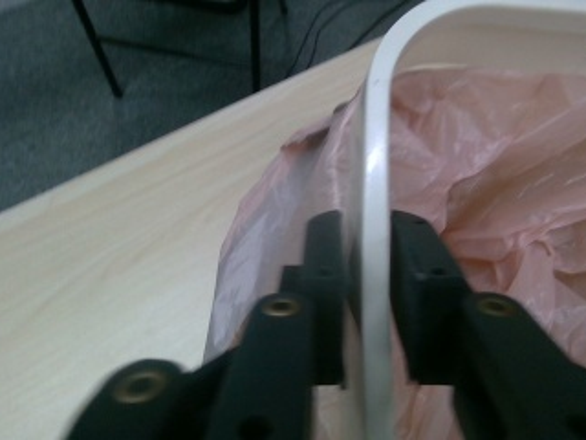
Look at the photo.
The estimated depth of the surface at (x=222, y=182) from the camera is 45 cm.
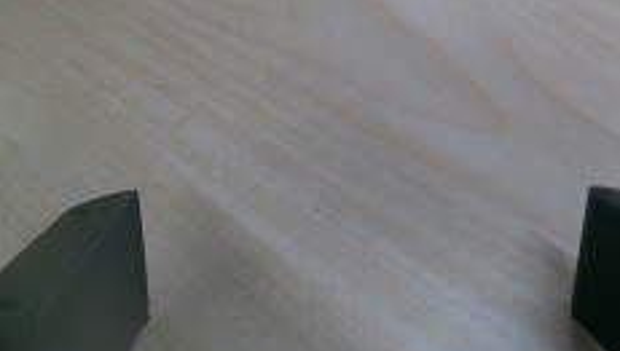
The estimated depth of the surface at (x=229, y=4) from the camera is 15 cm.
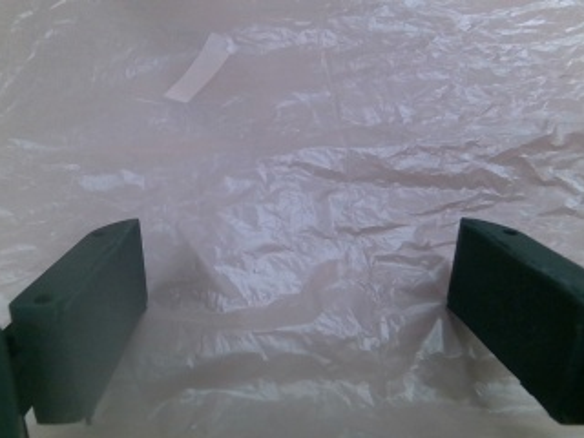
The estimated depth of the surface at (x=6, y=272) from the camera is 11 cm.
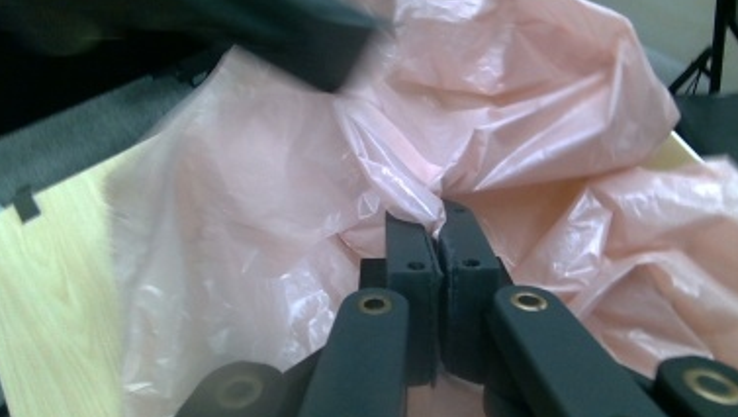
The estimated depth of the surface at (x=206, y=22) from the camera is 8 cm.
